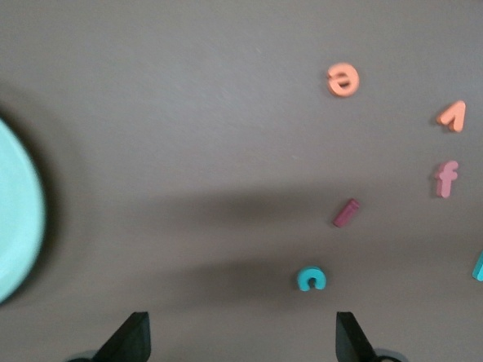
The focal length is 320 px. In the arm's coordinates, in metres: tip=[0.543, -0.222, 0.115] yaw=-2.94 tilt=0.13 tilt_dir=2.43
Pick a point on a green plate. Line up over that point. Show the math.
Green plate: at (22, 203)
Going straight down, the gripper lands at: (240, 243)
Error right in the picture ≈ -0.171 m
Error up in the picture ≈ 0.045 m
Picture right, in the arm's axes = (cos(yaw), sin(yaw)) = (cos(-2.94), sin(-2.94)) = (-0.980, -0.200)
Picture up, in the arm's axes = (-sin(yaw), cos(yaw)) = (0.200, -0.980)
Move = error right · picture right + error up · picture up = -0.171 · (-0.980, -0.200) + 0.045 · (0.200, -0.980) = (0.177, -0.010) m
Target = tip + move = (0.543, -0.222) + (0.177, -0.010) = (0.720, -0.232) m
Distance to move = √(0.177² + (-0.010)²) = 0.177 m
Lined up to begin with (within 0.02 m)? 0.177 ≥ 0.02, so no
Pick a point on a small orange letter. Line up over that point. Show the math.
Small orange letter: at (343, 77)
Going straight down, the gripper lands at: (240, 243)
Error right in the picture ≈ 0.089 m
Error up in the picture ≈ 0.141 m
Picture right, in the arm's axes = (cos(yaw), sin(yaw)) = (cos(-2.94), sin(-2.94)) = (-0.980, -0.200)
Picture up, in the arm's axes = (-sin(yaw), cos(yaw)) = (0.200, -0.980)
Move = error right · picture right + error up · picture up = 0.089 · (-0.980, -0.200) + 0.141 · (0.200, -0.980) = (-0.059, -0.156) m
Target = tip + move = (0.543, -0.222) + (-0.059, -0.156) = (0.484, -0.378) m
Distance to move = √((-0.059)² + (-0.156)²) = 0.167 m
Lined up to begin with (within 0.02 m)? 0.167 ≥ 0.02, so no
